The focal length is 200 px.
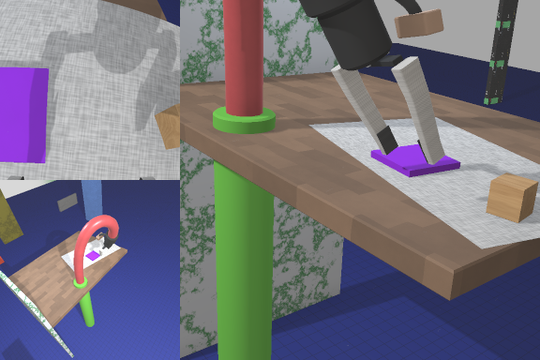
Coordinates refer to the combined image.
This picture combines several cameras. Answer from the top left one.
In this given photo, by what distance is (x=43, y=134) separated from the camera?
14.9 centimetres

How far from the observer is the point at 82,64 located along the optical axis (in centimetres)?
19.2

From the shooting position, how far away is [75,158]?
6.10 inches

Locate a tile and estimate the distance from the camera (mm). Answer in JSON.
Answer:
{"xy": [0, 114], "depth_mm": 147}

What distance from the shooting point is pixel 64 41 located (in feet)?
0.649
